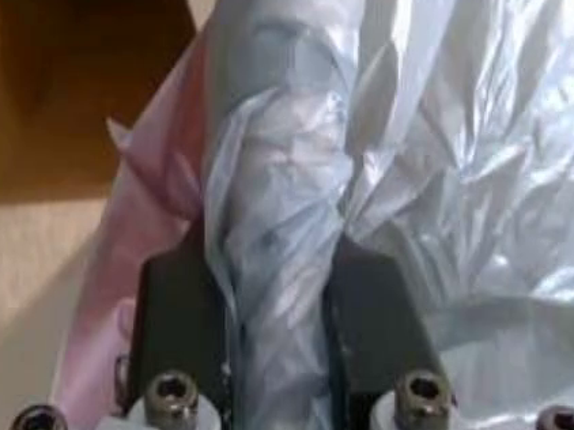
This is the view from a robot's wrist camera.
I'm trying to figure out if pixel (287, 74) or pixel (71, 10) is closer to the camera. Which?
pixel (287, 74)
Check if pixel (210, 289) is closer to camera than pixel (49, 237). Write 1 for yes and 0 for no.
1
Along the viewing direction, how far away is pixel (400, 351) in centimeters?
10.3cm
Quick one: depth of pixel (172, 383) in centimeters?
9.4cm
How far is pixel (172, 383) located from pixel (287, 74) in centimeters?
4.5cm
